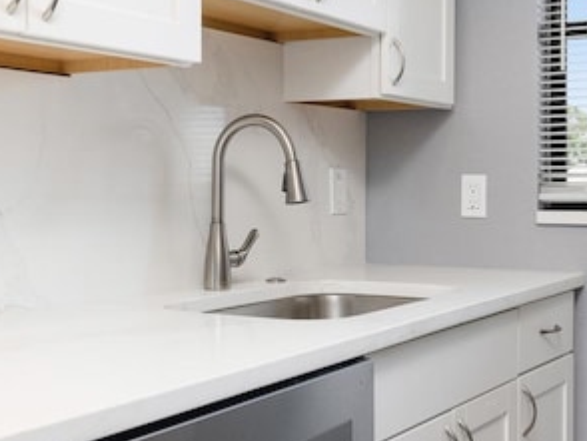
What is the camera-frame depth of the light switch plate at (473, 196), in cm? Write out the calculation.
Edges: (473, 174), (473, 218)
Physical span across the view: about 11.4 cm
Span in the image = 218 - 174 = 44 px
Focal length: about 1050 px
Depth = focal length * physical span / span in the image = 1050 * 11.4 / 44 = 272.0 cm
